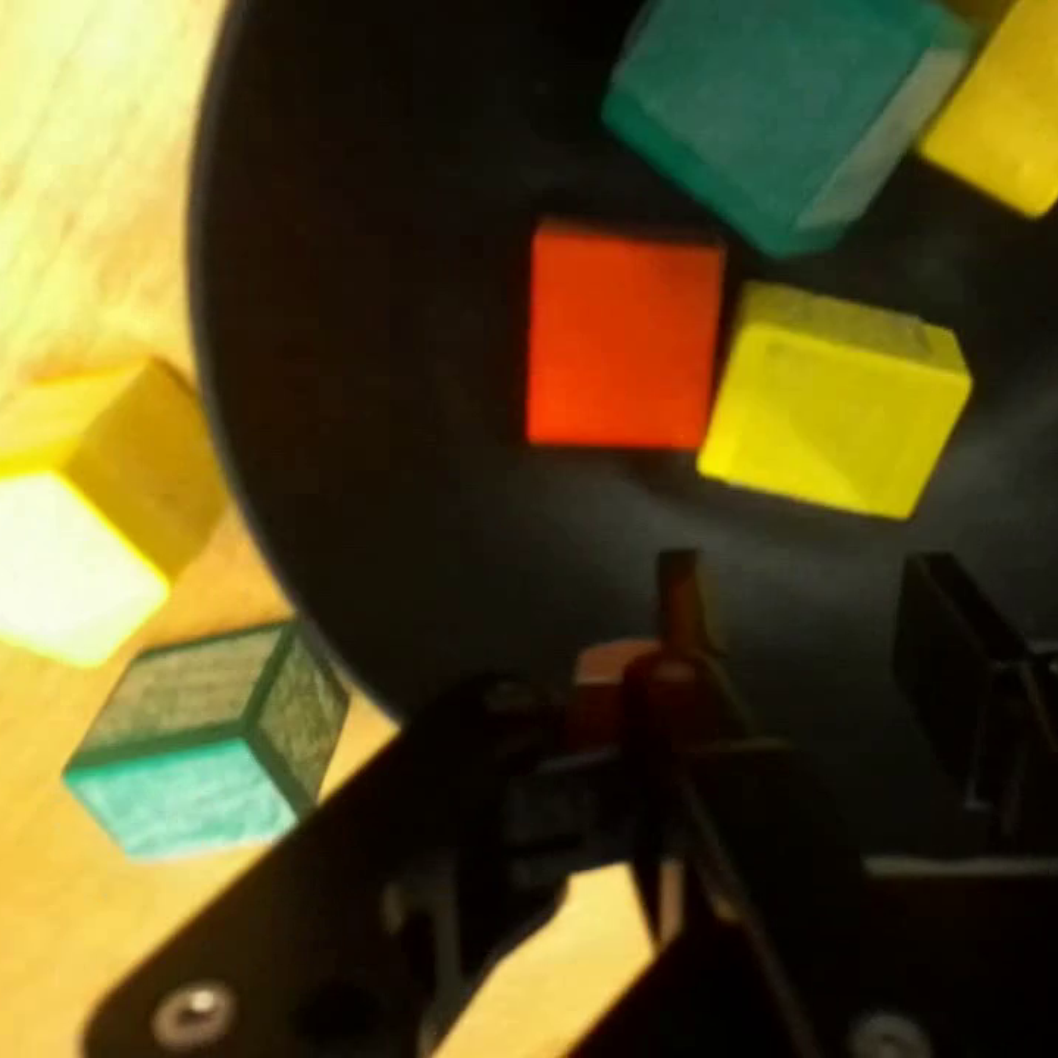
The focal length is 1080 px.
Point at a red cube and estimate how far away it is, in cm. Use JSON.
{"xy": [625, 337], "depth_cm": 15.7}
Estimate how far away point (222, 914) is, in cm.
8.7
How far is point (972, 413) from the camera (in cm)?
18.3
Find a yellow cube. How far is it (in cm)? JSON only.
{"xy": [836, 396], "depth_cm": 15.7}
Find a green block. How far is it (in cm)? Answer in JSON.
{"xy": [778, 102], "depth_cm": 12.9}
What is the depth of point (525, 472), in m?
0.177
